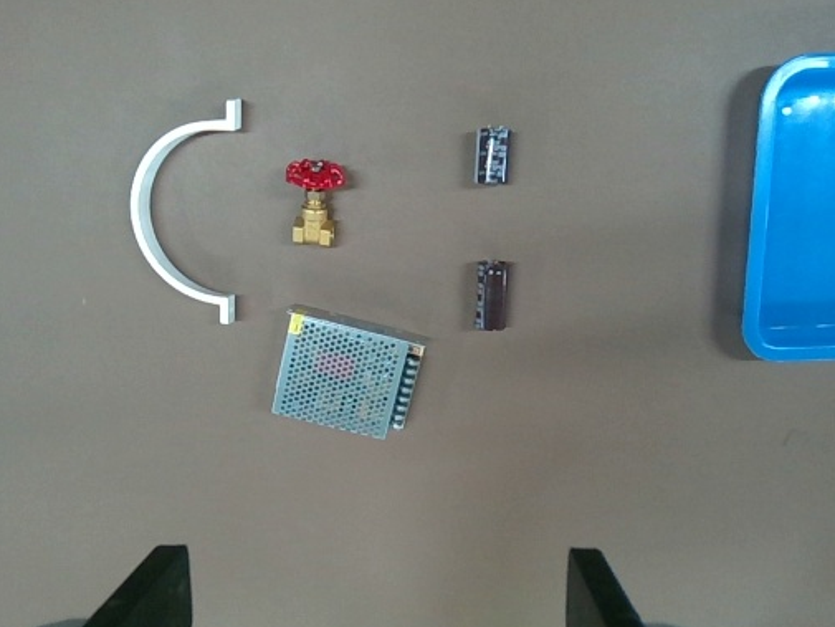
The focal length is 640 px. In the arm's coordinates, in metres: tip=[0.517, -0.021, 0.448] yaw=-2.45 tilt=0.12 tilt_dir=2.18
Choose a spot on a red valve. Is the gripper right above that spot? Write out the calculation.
Red valve: pixel (316, 176)
Spot straight below the gripper: (412, 305)
Error right in the picture ≈ -0.077 m
Error up in the picture ≈ 0.120 m
Picture right, in the arm's axes = (cos(yaw), sin(yaw)) = (cos(-2.45), sin(-2.45)) = (-0.770, -0.638)
Picture up, in the arm's axes = (-sin(yaw), cos(yaw)) = (0.638, -0.770)
Move = error right × picture right + error up × picture up = -0.077 × (-0.770, -0.638) + 0.120 × (0.638, -0.770) = (0.136, -0.043) m
Target = tip + move = (0.517, -0.021) + (0.136, -0.043) = (0.653, -0.064) m
Distance to move = √(0.136² + (-0.043)²) = 0.143 m
Lined up (within 0.02 m)? 0.143 ≥ 0.02, so no
